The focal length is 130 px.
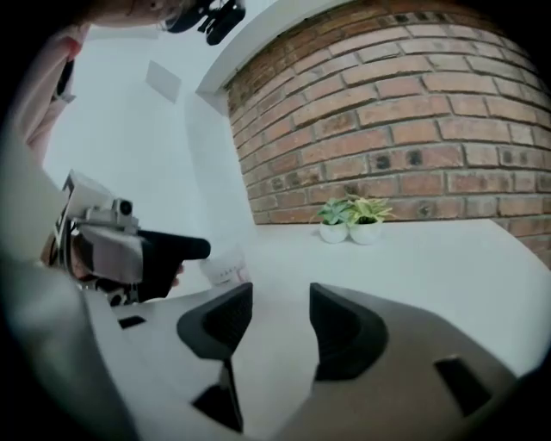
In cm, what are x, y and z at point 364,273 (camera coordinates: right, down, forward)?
(12.4, 7.9, 16.0)

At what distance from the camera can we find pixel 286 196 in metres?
0.438

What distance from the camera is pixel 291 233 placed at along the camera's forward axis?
1.227 ft

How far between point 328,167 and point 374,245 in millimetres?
225

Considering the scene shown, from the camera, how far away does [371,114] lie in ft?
0.705

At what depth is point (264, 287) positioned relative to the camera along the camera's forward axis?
0.192 m

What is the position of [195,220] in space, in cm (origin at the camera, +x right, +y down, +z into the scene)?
(-32.2, 0.9, 45.1)

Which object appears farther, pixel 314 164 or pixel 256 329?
pixel 314 164

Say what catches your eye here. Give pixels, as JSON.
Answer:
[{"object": "container", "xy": [226, 267]}]

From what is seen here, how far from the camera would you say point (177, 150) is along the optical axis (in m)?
0.384

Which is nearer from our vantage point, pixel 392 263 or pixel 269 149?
pixel 392 263

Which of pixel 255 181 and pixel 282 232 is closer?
pixel 282 232

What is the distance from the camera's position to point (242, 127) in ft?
1.526

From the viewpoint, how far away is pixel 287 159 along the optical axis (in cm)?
39.1

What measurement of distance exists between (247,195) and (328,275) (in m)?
0.482

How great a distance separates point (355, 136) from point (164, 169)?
612mm

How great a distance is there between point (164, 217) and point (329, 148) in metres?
0.590

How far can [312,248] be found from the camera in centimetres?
26.5
